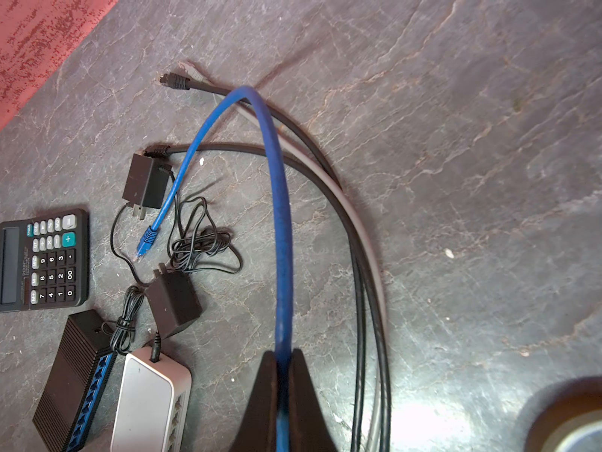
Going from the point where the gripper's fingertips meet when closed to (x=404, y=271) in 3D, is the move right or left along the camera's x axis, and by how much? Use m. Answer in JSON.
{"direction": "right", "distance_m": 0.083}

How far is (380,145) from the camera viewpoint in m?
0.20

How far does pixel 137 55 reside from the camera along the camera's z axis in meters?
0.31

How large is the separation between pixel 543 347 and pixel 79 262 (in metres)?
0.45

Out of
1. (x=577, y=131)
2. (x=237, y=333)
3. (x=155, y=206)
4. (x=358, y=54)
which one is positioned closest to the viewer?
(x=577, y=131)

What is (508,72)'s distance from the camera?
177 millimetres

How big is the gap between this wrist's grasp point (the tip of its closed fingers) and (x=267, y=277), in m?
0.13

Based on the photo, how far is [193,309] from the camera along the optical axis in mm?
235

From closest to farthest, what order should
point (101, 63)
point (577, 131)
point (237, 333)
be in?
point (577, 131) → point (237, 333) → point (101, 63)

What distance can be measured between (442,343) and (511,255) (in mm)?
68

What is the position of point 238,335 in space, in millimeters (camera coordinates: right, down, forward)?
(-58, 93, 231)

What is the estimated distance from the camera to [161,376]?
228 mm

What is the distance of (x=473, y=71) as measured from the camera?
0.18 metres

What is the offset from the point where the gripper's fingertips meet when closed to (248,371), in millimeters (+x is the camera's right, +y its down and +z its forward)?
(-38, 73, 130)

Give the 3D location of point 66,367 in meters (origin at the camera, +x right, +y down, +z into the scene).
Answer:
(-0.272, 0.153, 0.273)

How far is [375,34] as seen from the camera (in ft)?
0.68

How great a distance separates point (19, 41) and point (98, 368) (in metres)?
0.48

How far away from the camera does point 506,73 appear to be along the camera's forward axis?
0.18 m

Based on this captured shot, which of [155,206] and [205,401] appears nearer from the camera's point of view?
[205,401]

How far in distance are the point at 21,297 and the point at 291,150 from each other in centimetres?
41.7

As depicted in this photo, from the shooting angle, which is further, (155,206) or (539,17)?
(155,206)

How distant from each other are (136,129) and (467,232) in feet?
1.18

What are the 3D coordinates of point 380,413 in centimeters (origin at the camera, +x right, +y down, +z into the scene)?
(5.5, 12.4, 18.9)

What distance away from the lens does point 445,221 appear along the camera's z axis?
0.603 feet

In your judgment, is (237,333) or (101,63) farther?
(101,63)

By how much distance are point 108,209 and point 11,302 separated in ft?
0.62

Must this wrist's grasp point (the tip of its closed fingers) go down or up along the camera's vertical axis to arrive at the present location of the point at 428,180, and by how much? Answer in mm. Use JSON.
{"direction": "up", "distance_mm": 78}
